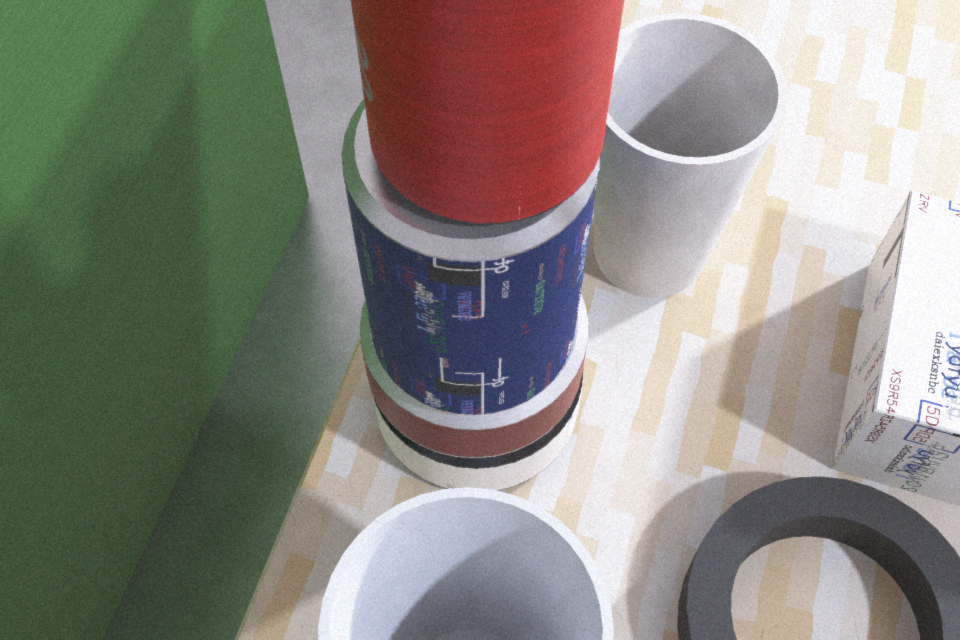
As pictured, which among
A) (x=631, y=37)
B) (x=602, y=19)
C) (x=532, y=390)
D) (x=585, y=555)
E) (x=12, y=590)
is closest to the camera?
(x=602, y=19)

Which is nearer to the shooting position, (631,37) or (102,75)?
(631,37)

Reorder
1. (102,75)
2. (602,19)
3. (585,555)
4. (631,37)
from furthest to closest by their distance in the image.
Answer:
(102,75) > (631,37) > (585,555) > (602,19)

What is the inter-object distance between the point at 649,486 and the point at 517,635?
8.6 centimetres

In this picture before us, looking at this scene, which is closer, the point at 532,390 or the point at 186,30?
the point at 532,390

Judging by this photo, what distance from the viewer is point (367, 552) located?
0.34 metres

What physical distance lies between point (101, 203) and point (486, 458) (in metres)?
0.60

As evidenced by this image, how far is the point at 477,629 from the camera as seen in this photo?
1.422ft

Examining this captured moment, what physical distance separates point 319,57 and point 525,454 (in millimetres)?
1194

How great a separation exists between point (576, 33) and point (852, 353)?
0.29 metres

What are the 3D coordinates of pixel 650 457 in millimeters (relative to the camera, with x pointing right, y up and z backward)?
(70, -56, -473)

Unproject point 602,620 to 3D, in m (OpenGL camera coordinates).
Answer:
(0.035, -0.085, -0.328)

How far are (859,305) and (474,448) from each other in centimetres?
19.7

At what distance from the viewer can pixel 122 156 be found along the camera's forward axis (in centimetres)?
94.1

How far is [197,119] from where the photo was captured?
3.477 feet

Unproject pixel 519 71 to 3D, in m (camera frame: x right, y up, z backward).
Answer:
(0.009, 0.055, -0.256)

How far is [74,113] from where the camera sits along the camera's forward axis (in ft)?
2.80

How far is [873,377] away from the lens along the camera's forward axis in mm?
437

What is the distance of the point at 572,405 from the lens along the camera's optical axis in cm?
44.9

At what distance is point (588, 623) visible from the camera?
0.34 m

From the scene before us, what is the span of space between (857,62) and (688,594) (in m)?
0.30

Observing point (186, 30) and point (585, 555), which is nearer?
point (585, 555)

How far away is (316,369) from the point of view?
4.307ft
